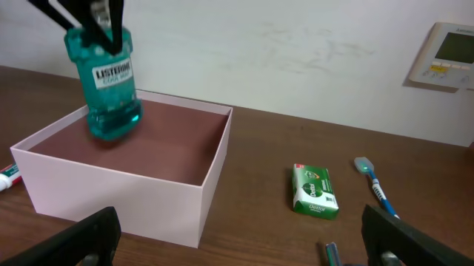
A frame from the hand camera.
Question: How far in the gripper's pointing direction does the teal mouthwash bottle @ (x=99, y=47) lie beyond the fingertips, in inches?
Answer: 7.9 in

Question: Operator question: is the teal mouthwash bottle @ (x=99, y=47) to the gripper's left in this view? Answer yes or no.
Answer: Yes

Question: Work out whether, in its camera frame, the gripper shifts up or down to point straight at the teal mouthwash bottle @ (x=99, y=47).
Answer: Up

